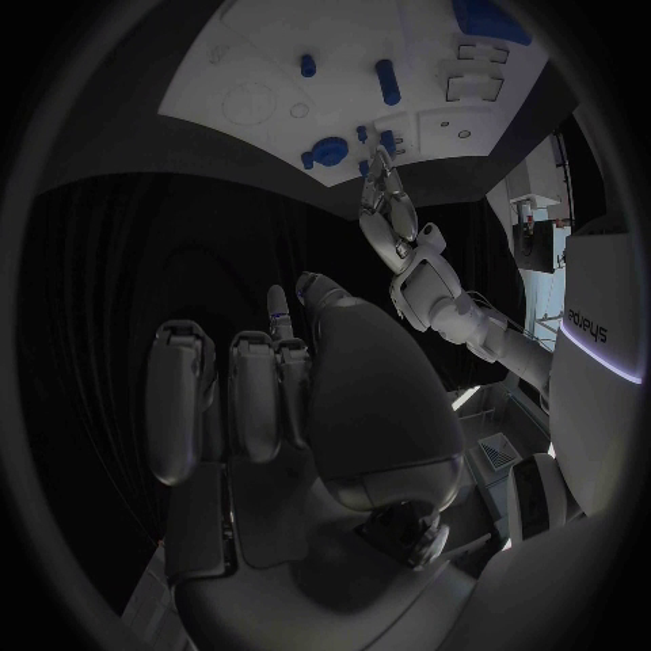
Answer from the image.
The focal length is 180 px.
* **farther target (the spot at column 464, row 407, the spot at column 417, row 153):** spot at column 464, row 407
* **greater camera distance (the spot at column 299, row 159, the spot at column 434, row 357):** spot at column 434, row 357
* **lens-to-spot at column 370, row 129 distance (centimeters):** 21.1
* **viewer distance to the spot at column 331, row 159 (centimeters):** 26.1
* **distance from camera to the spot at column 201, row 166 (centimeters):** 21.6
